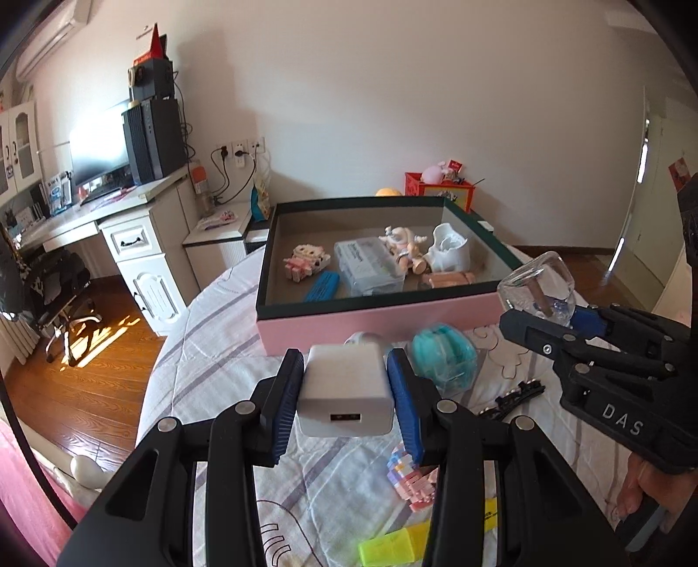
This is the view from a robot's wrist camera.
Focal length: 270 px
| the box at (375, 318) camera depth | 22.2 centimetres. |
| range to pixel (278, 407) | 7.6 centimetres. |
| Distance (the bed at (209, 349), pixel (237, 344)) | 2.9 centimetres. |
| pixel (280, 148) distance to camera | 119.1 centimetres. |
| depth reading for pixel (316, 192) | 135.6 centimetres. |
